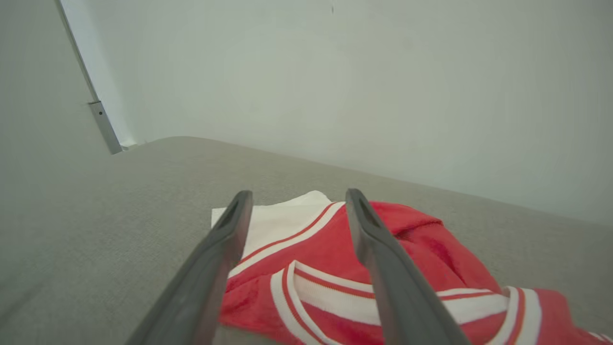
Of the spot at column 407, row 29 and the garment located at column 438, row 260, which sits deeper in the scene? The spot at column 407, row 29
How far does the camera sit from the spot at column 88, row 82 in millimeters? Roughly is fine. 878 mm
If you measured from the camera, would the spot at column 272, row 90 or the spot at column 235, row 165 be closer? The spot at column 235, row 165
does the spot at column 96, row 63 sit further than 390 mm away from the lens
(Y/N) Y
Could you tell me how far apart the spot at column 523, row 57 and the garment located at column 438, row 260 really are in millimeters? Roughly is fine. 381 mm
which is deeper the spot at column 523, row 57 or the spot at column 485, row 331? The spot at column 523, row 57
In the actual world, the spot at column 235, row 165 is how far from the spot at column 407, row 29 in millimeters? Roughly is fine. 382 mm
